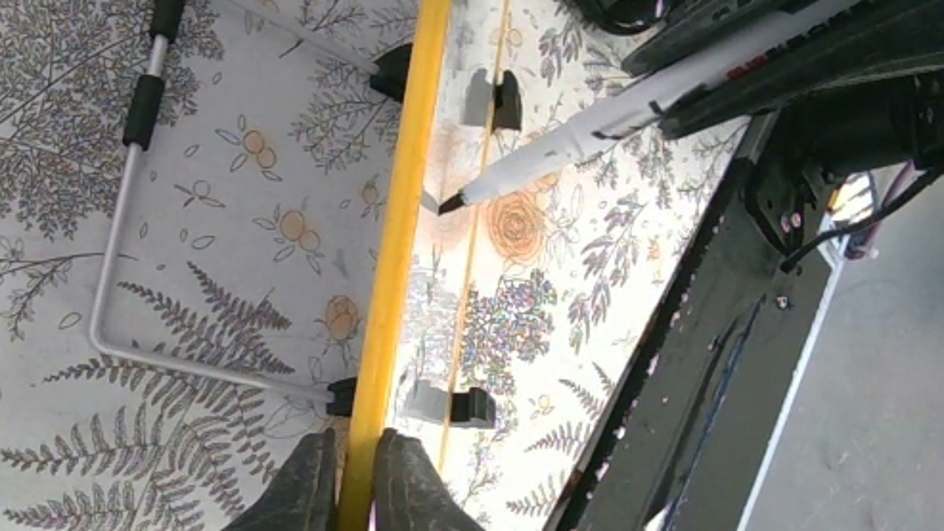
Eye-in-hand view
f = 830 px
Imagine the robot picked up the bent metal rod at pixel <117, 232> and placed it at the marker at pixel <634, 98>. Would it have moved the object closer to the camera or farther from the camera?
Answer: Closer
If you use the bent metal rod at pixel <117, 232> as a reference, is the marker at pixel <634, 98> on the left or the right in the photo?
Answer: Right
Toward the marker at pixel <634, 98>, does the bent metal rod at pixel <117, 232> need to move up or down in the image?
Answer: Up
